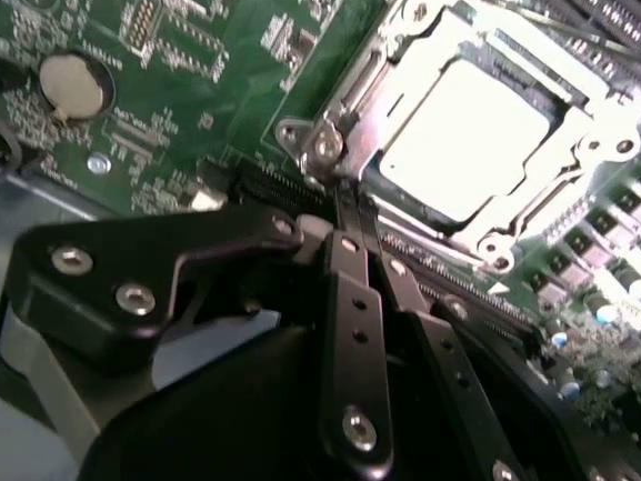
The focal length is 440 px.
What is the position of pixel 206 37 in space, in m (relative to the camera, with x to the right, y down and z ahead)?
(-0.035, -0.062, 0.132)

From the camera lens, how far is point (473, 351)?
0.335 feet

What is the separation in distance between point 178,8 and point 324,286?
9.5 cm

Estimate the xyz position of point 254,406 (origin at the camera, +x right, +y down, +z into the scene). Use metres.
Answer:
(-0.010, 0.026, 0.069)

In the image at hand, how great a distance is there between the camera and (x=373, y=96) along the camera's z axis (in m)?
0.13

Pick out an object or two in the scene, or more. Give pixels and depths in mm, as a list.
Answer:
- screw post [323,143]: 142 mm
- thin locking lever rod [362,74]: 130 mm
- cpu cover [582,163]: 142 mm
- coin battery [74,86]: 136 mm

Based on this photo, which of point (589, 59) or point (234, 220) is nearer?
point (234, 220)

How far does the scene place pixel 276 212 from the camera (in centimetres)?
11.4

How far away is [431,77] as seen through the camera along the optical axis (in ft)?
0.42

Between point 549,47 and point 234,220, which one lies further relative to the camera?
point 549,47

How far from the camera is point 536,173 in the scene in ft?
0.47

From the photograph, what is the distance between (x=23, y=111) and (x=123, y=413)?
13.2 cm

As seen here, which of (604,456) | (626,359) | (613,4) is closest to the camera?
(604,456)

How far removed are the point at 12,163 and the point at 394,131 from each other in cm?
12.3

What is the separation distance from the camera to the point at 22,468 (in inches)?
9.48

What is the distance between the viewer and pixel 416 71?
0.419 ft

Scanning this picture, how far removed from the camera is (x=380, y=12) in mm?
126

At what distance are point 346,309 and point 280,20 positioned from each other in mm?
90
